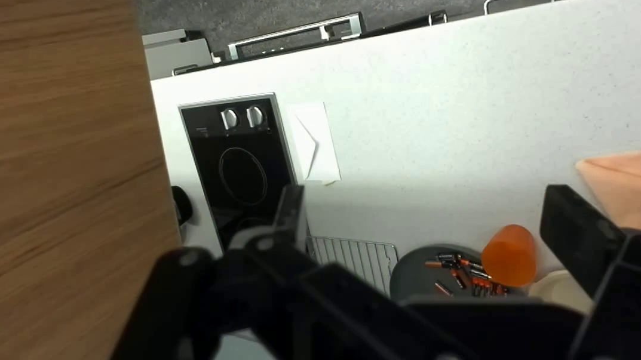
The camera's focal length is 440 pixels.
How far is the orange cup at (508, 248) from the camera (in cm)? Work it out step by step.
Physical size ≈ 9.8 cm
Edges: (508, 224), (508, 286)
Size in the image = 286 − 224 = 62 px
Depth = focal length × physical size / size in the image = 440 × 9.8 / 62 = 69.5 cm
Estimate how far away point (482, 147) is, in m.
0.713
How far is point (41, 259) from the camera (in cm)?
24.4
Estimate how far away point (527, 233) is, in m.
0.713
